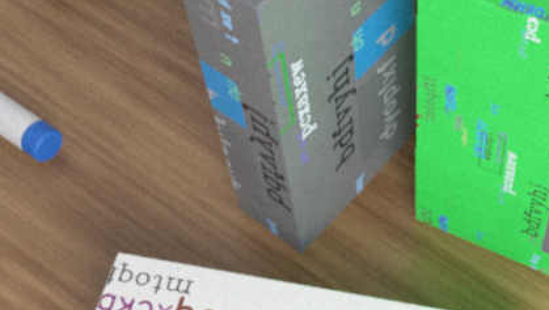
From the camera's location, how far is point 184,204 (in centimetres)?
49.6

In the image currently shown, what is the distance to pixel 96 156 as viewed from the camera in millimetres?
517

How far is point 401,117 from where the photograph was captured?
0.479 meters

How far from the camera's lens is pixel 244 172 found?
44.9 cm

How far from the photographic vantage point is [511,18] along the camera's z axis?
13.11 inches

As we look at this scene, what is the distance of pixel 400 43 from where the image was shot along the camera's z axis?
17.09 inches

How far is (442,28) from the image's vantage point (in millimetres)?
356

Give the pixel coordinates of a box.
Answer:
[548, 66]

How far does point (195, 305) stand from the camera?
427 millimetres
